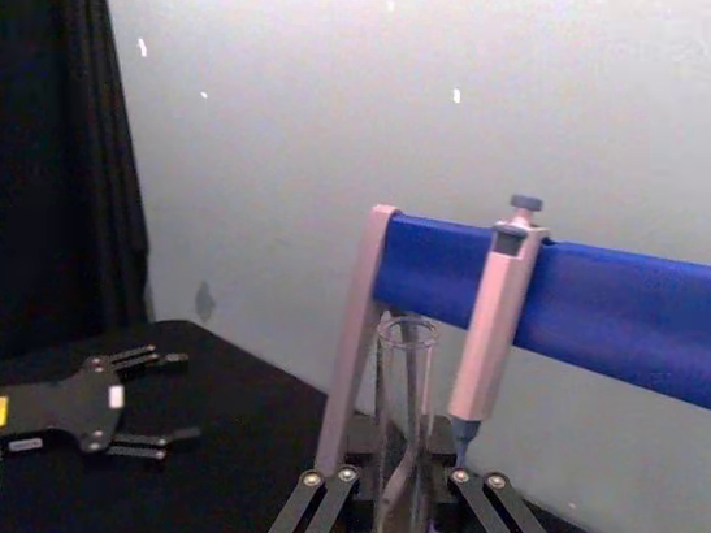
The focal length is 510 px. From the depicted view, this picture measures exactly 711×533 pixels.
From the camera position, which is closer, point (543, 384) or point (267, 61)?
point (543, 384)

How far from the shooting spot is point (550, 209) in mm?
411

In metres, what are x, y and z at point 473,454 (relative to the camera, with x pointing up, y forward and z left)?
(-0.189, 0.509, -0.119)

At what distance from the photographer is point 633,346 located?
10.34 inches

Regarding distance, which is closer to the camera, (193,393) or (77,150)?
(193,393)

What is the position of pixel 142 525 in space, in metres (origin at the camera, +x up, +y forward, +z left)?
(-0.219, 0.435, 0.180)

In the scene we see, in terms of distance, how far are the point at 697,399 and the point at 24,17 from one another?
1037mm

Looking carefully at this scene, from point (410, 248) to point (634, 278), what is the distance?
15.6 centimetres

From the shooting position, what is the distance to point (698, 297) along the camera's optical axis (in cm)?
24.3

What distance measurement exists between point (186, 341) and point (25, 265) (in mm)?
336

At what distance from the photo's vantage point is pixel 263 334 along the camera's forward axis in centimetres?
75.6

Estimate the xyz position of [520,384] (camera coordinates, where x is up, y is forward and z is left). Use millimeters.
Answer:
(-107, 459, -150)

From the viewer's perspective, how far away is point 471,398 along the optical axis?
0.974 ft

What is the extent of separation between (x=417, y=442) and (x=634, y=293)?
18.6cm

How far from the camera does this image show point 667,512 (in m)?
0.38

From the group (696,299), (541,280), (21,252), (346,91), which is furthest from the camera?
(21,252)

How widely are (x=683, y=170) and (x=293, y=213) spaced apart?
0.44 m

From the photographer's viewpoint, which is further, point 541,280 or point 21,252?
point 21,252

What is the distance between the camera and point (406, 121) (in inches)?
19.60

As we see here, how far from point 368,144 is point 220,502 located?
0.38 meters

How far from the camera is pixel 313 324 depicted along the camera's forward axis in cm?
66.6

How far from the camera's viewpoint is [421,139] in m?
0.49

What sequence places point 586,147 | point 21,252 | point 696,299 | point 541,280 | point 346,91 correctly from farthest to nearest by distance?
1. point 21,252
2. point 346,91
3. point 586,147
4. point 541,280
5. point 696,299
